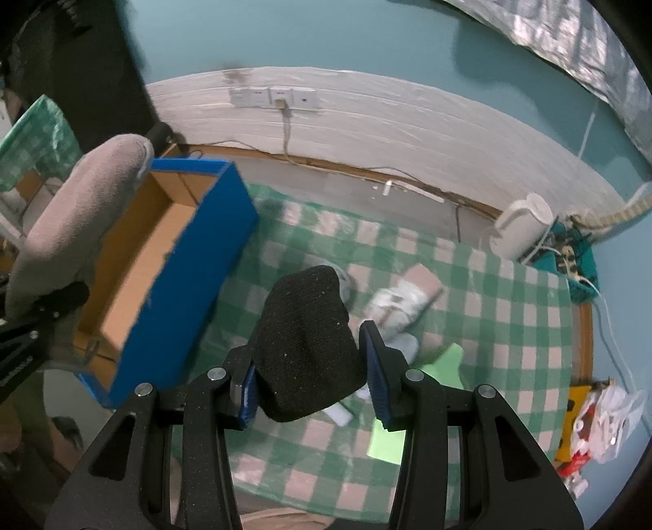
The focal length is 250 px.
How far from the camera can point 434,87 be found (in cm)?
51.2

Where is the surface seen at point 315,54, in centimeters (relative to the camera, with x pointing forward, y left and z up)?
(54.3, -0.1, 60.7)

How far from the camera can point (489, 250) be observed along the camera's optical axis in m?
0.744

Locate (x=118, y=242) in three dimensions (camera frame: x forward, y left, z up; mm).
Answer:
(331, 335, 37)

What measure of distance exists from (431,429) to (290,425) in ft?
0.823

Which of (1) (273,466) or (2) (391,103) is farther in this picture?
(2) (391,103)

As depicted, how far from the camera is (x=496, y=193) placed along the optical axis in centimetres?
71.9

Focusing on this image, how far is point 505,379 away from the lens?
0.831ft

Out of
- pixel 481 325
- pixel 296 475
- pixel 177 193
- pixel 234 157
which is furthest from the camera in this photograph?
pixel 234 157

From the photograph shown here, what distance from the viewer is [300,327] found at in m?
0.098

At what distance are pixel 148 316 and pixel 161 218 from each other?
0.894ft

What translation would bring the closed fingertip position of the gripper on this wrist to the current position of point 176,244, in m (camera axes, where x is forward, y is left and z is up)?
(0.087, 0.135, 0.056)

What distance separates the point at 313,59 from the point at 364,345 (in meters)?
0.782

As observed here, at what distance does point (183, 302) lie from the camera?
0.822 ft

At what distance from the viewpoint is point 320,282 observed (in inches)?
4.43

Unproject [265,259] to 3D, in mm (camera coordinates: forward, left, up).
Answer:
(334, 67, 7)

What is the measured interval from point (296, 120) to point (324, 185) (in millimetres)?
267

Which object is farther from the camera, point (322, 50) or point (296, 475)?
point (322, 50)

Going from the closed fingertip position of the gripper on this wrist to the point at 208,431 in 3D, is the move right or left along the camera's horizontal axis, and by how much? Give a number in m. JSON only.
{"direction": "left", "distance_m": 0.029}

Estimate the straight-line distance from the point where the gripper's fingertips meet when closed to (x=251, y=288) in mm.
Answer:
205

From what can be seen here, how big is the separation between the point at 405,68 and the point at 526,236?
620 mm

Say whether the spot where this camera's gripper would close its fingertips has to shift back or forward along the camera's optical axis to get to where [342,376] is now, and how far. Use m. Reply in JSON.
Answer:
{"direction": "back", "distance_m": 0.034}

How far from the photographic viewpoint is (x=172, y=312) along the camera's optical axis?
9.20 inches

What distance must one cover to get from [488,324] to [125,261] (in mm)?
596

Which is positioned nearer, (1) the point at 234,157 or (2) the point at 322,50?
(2) the point at 322,50

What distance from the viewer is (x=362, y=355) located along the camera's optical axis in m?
0.103

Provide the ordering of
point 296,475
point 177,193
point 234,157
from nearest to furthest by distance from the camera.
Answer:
1. point 296,475
2. point 177,193
3. point 234,157
